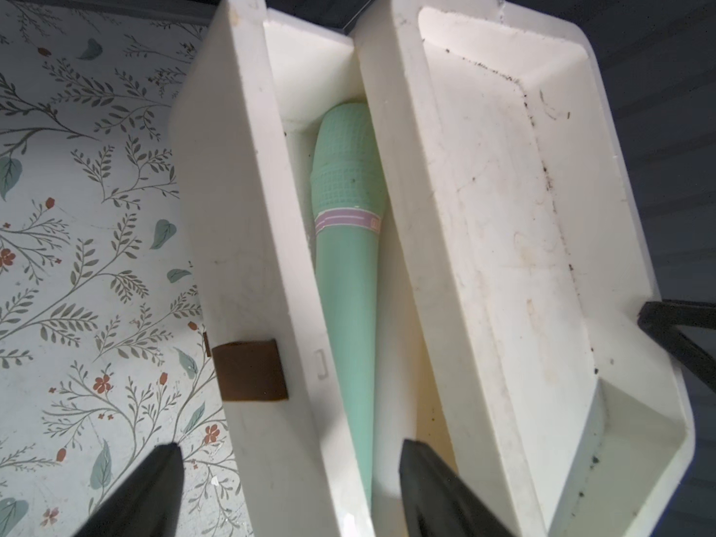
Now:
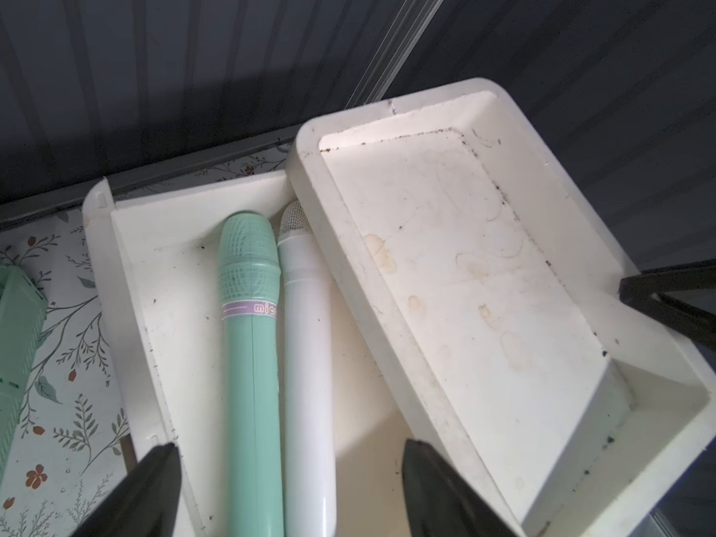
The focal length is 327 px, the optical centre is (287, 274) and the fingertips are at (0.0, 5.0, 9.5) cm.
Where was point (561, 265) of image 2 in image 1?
[584, 273]
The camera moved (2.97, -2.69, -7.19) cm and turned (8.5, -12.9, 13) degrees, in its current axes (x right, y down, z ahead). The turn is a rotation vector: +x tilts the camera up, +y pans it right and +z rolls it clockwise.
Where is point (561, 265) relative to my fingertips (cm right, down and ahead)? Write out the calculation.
Match in image 1: (584, 273)
Lens distortion: small
With the camera's turn undone = (584, 273) rotated by (-8.5, 12.9, -13) degrees = (748, 232)
Shift in x = 748 - 561 = 187 px
Pixels from centre = 748 - 287 = 461 px
Depth = (focal length × move right - pixels from centre × move ahead) / shift = (327 × 2.97 - 461 × (-7.19)) / 187 = (971.19 - (-3314.59)) / 187 = 4285.78 / 187 = 22.9 cm
Right of the camera = (x - centre x) × depth / focal length = (561 - 287) × 22.9 / 327 = 19.2 cm
Down from the camera = (y - centre y) × depth / focal length = (265 - 274) × 22.9 / 327 = -0.6 cm
Offset = (right, down, depth) - fingertips = (19.2, -0.6, 22.9) - (0.0, 5.0, 9.5) = (19.2, -5.6, 13.4) cm
Between the fingers? no
